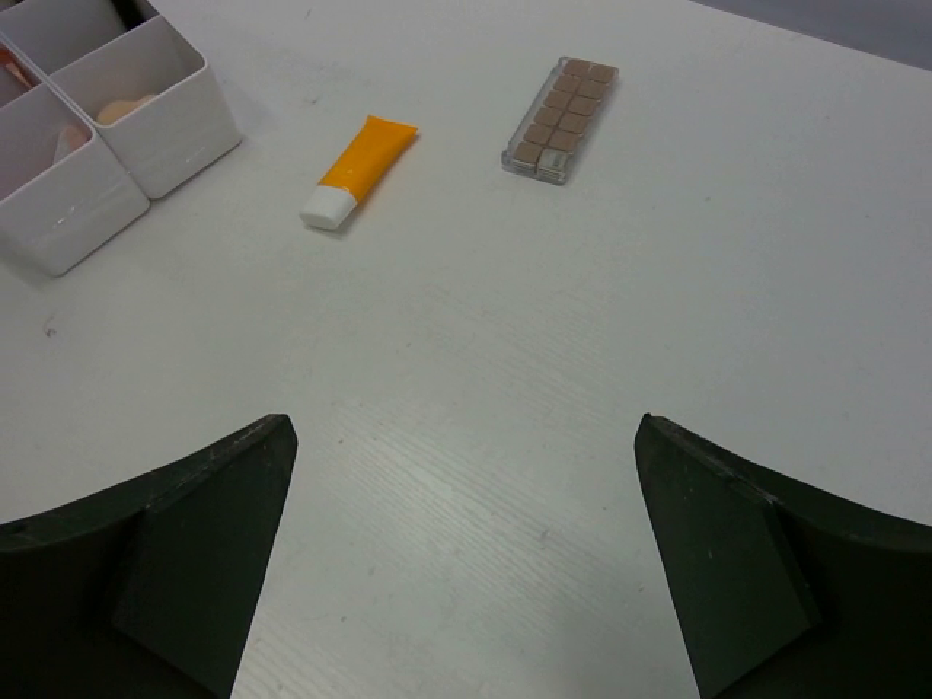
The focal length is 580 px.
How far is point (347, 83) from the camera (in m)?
0.498
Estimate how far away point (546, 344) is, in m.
0.359
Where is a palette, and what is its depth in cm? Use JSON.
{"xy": [561, 117], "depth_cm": 44.2}
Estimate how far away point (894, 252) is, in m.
0.370
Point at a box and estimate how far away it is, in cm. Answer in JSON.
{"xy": [160, 146], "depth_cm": 42.0}
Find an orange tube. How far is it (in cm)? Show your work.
Location: (360, 171)
Edges: (338, 157), (374, 187)
Size in pixels = √((374 - 338)² + (187 - 157)²) = 47 px
Physical size ≈ 3.7 cm
Distance from the camera = focal length × physical size / size in pixels = 580 × 3.7 / 47 = 45.7 cm
